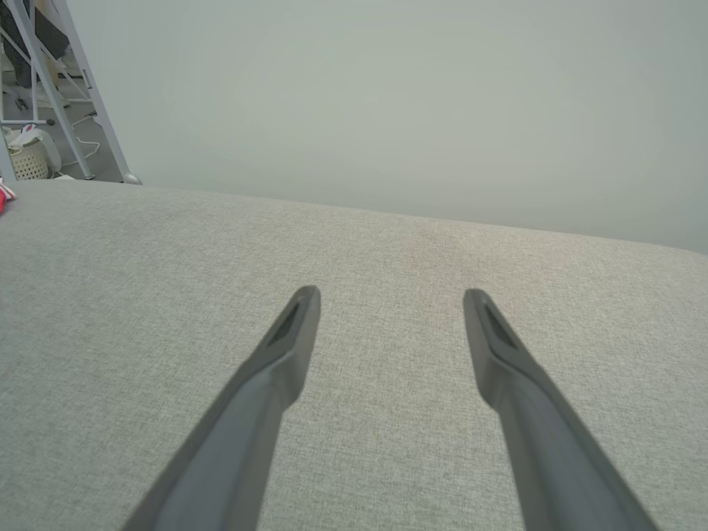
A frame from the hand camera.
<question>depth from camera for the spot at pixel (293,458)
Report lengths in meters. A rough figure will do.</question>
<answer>0.20 m</answer>
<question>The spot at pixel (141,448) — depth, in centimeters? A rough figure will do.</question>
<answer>21 cm</answer>
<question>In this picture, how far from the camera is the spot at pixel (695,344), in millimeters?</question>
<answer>267 mm</answer>
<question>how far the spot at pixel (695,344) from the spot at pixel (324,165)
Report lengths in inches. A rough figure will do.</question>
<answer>21 in</answer>
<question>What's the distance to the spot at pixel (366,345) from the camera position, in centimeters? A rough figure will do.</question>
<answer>26 cm</answer>
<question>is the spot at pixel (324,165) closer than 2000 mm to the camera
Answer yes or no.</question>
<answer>Yes</answer>
